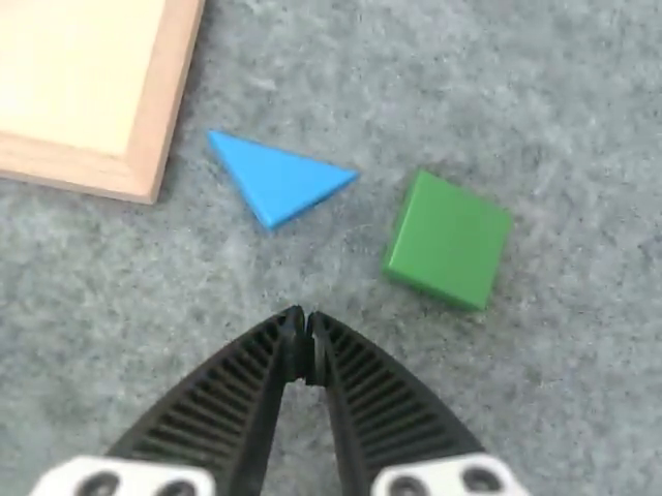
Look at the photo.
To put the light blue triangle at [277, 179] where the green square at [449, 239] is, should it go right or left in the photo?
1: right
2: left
1
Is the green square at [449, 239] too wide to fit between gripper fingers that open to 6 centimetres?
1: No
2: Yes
1
